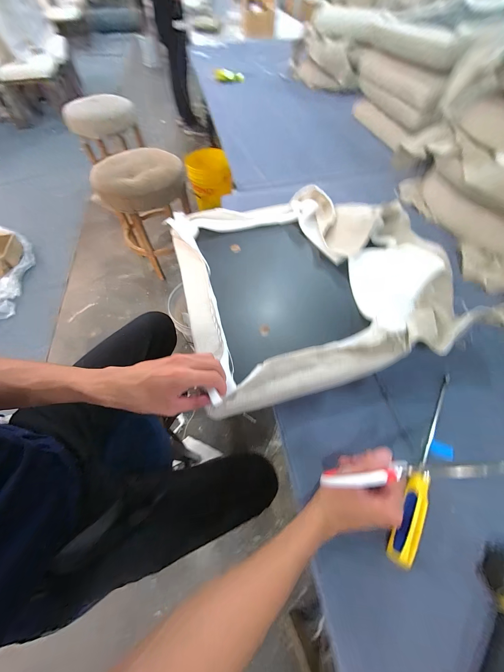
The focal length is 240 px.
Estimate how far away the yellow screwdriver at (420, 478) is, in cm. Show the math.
Edge pixels: (448, 376), (397, 565)
Physical size across the view ≈ 29.2 cm
Size in the image = √((448 - 397)² + (565 - 376)²) = 196 px
Depth = focal length · physical size / size in the image = 240 · 29.2 / 196 = 35.8 cm
